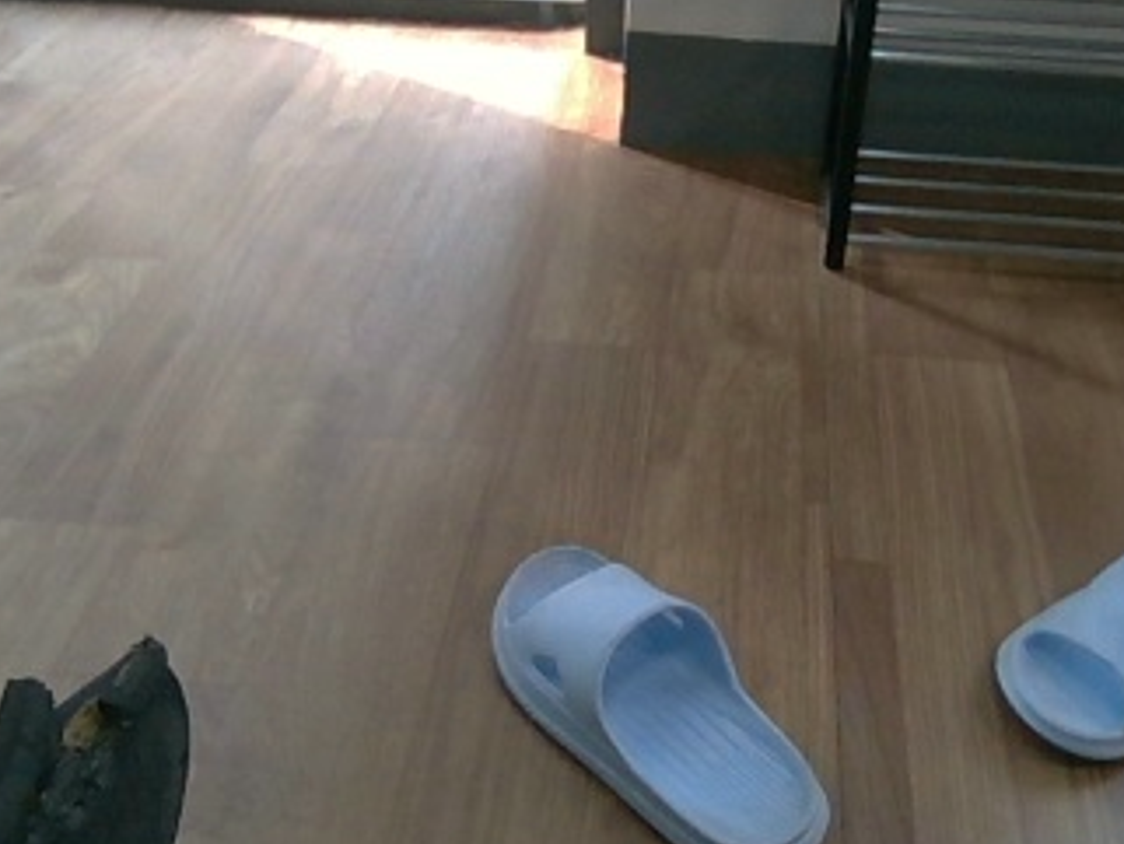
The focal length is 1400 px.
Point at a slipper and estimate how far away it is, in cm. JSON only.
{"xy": [621, 670], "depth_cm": 73.7}
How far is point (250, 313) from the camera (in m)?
1.112
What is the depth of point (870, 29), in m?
1.075
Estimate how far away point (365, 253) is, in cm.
119.9
